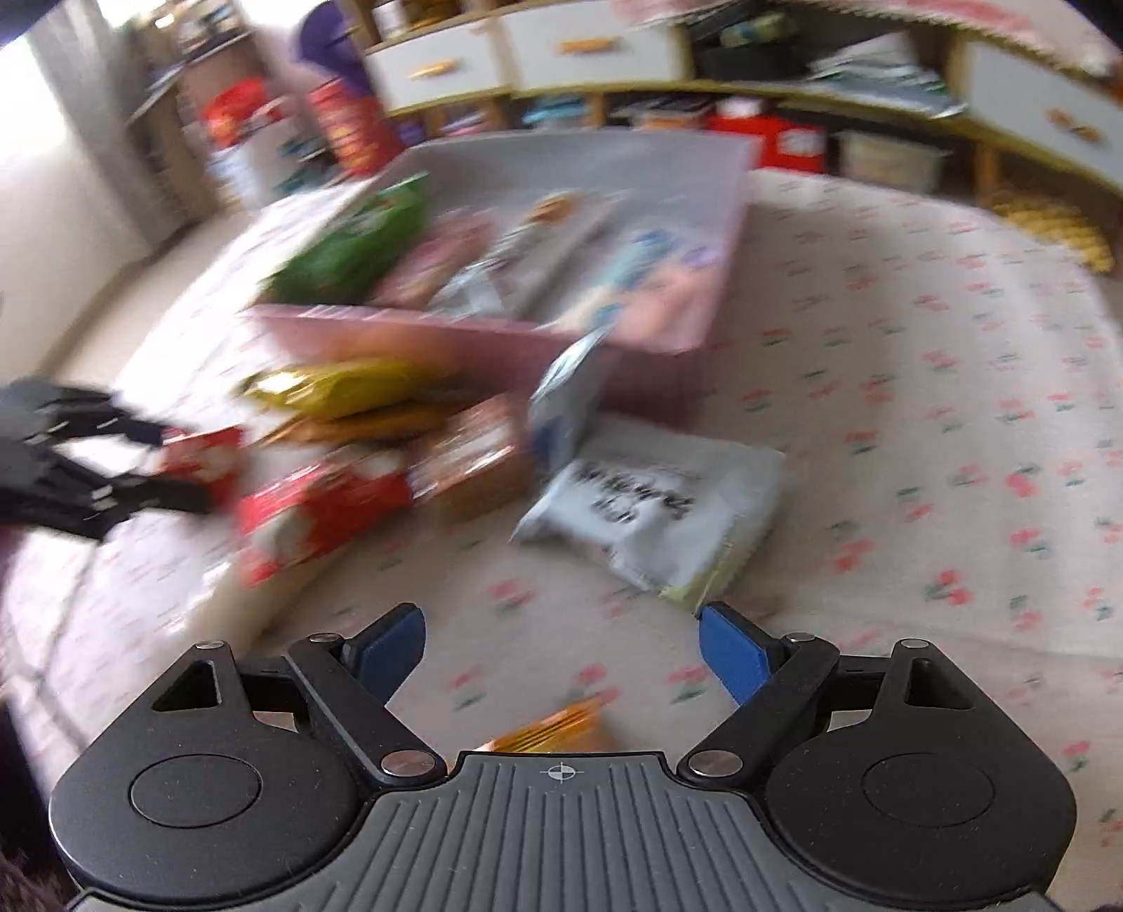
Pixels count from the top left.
How wide is the white packet at x=653, y=513, so I know how far to open the claw?
A gripper closing on the white packet at x=653, y=513 needs an opening of about 7.0 cm.
What is the distance between the brown packet at x=476, y=457 and the silver packet at x=569, y=400, measured point to point?
The brown packet at x=476, y=457 and the silver packet at x=569, y=400 are 4.4 cm apart.
How far off is the brown packet at x=476, y=457 from whoever took this picture?
The z-distance from the camera to the brown packet at x=476, y=457 is 19.2 cm.
Compute the depth of the silver packet at x=569, y=400 in camera coordinates.
In this image, the depth of the silver packet at x=569, y=400 is roughly 17.1 cm.
